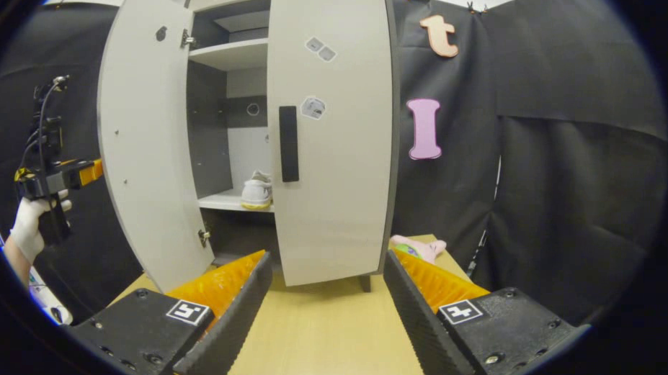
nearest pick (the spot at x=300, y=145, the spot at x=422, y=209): the spot at x=300, y=145
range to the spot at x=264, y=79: 67.0 centimetres
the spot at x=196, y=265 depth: 50.8 centimetres
